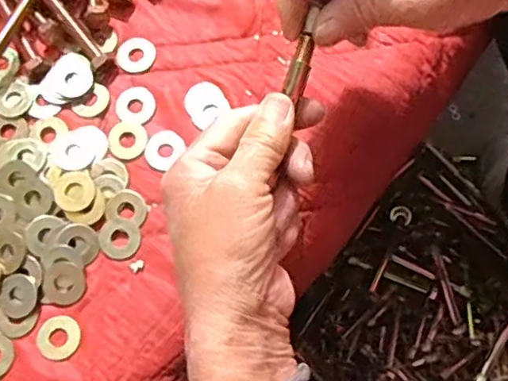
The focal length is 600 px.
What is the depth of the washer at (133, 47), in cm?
39.2
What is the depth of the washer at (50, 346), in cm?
34.2
